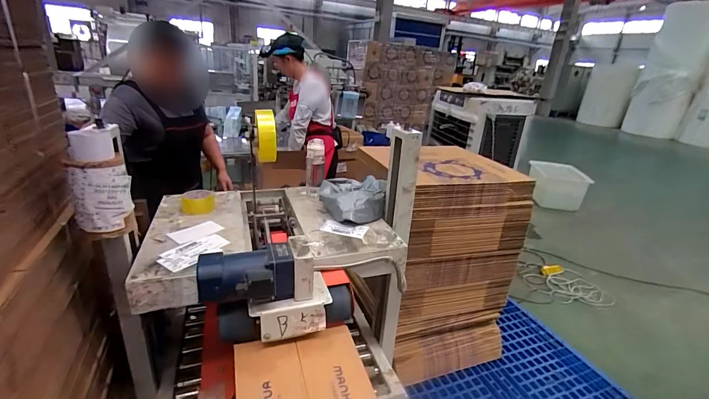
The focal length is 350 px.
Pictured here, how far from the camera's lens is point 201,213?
1.08 meters

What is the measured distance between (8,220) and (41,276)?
0.12 m

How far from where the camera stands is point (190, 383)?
1029 millimetres

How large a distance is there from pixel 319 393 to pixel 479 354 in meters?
1.16

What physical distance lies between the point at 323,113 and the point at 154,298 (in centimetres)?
145.0

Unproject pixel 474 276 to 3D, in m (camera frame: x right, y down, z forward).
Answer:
(0.496, 0.317, 1.441)

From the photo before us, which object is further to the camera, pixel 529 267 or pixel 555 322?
pixel 529 267

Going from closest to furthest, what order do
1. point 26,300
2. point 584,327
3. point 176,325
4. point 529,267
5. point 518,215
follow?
point 26,300 → point 176,325 → point 518,215 → point 584,327 → point 529,267

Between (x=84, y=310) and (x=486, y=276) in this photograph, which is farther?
(x=486, y=276)

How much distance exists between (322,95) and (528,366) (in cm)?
176.0

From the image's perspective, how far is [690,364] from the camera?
1802 millimetres

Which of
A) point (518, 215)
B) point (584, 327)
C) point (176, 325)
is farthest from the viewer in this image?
point (584, 327)

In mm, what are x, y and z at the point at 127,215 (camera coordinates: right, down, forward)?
(-472, 33, 726)

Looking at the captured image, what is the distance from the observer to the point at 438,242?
1322 mm

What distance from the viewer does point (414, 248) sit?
1300 millimetres

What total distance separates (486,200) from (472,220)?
0.320 feet

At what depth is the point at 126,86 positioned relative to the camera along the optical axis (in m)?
1.28

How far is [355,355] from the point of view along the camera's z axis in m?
0.77

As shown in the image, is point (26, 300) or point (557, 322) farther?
point (557, 322)

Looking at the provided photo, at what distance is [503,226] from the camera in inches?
54.19

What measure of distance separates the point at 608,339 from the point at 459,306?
3.833 feet

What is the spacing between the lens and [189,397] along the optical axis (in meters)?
0.99

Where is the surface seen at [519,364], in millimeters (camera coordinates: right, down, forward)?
(761, 759, 1609)
